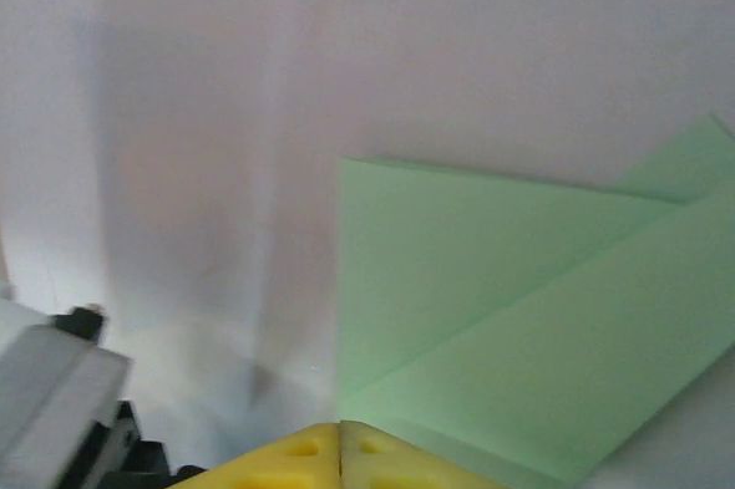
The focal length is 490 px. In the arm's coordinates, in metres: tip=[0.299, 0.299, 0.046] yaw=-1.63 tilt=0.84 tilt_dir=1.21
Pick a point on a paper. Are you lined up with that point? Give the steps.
Paper: at (545, 353)
Where the gripper would land if lowered straight down: (439, 395)
Offset right in the image ≈ 0.023 m
Offset up in the image ≈ 0.018 m
Image right, in the arm's axes = (cos(yaw), sin(yaw)) = (cos(-1.63), sin(-1.63)) = (-0.059, -0.998)
Image up, in the arm's axes = (-sin(yaw), cos(yaw)) = (0.998, -0.059)
Move = offset right × image right + offset up × image up = 0.023 × (-0.059, -0.998) + 0.018 × (0.998, -0.059) = (0.017, -0.024) m
Target = tip + move = (0.299, 0.299) + (0.017, -0.024) = (0.316, 0.275) m
Distance to move = √(0.017² + (-0.024)²) = 0.029 m
Lined up (within 0.02 m)? 0.029 ≥ 0.02, so no
